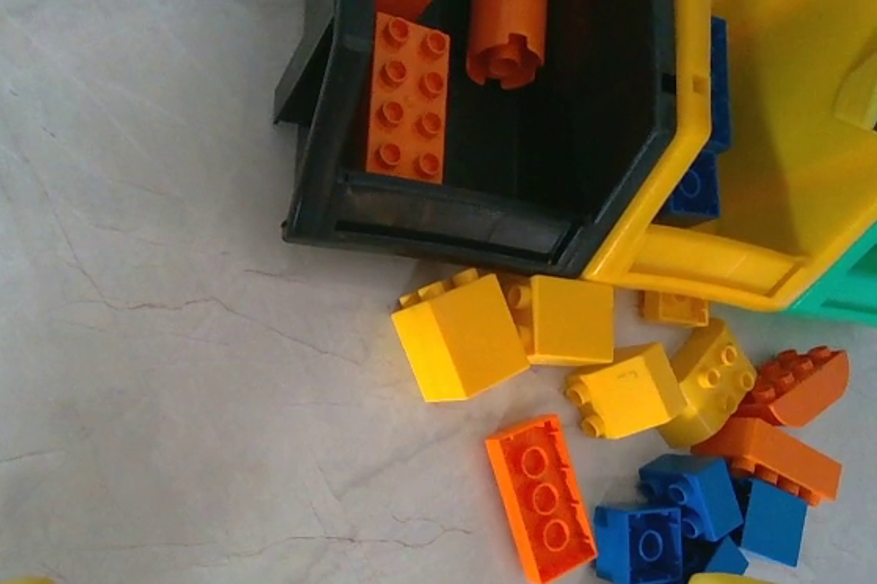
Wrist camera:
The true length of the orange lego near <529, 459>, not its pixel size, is 0.07 m.
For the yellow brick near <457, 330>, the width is 0.04 m.
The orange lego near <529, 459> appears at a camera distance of 0.26 m.
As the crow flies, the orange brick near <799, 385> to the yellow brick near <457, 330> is 0.19 m.
